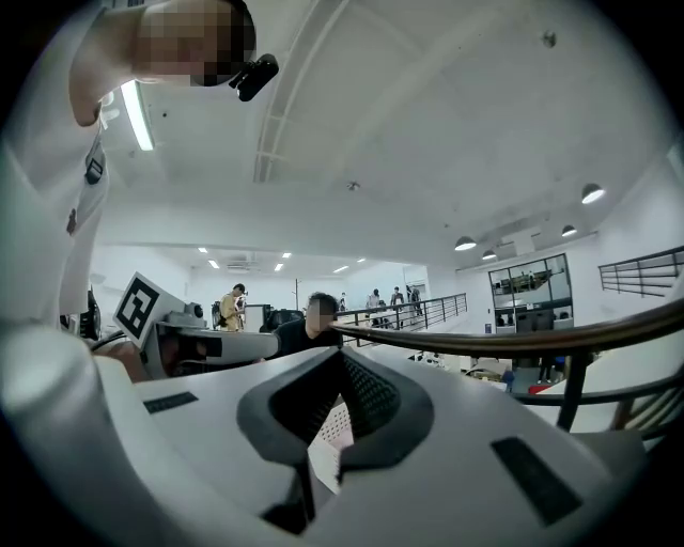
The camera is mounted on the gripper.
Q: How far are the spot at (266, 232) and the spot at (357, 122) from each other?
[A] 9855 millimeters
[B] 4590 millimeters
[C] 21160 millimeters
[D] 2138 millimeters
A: [D] 2138 millimeters
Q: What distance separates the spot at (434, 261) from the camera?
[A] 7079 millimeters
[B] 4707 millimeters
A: [B] 4707 millimeters
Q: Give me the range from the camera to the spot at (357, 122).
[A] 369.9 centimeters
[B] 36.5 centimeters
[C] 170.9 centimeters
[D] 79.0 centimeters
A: [C] 170.9 centimeters
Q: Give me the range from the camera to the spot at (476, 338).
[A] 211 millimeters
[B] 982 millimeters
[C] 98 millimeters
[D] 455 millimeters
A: [D] 455 millimeters
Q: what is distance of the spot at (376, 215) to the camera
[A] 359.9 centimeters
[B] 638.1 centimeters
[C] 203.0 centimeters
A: [A] 359.9 centimeters
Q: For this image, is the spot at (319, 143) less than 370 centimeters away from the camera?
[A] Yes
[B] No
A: [A] Yes
